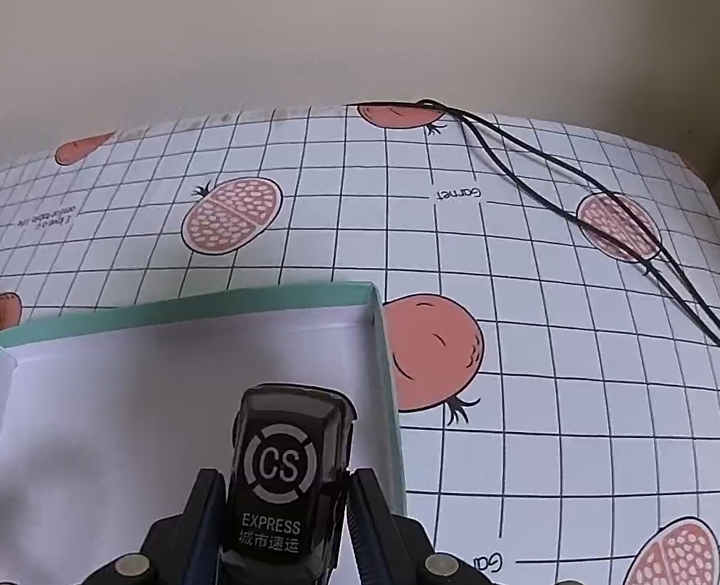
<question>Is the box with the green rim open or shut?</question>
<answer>The box is open at the top.</answer>
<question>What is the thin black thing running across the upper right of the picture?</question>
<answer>It is a black cable.</answer>
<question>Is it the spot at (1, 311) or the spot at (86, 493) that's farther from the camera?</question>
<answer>The spot at (1, 311).</answer>
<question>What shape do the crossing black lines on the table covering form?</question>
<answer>Squares in a grid</answer>
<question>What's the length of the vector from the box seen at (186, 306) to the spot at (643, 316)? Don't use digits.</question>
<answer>Two hundred fifty-four millimetres.</answer>
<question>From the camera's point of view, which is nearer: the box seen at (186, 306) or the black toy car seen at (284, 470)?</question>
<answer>The black toy car.</answer>
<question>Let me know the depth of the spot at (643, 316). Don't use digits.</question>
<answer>Two hundred twenty-five millimetres.</answer>
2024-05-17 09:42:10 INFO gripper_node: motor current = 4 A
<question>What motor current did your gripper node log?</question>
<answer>4 A</answer>
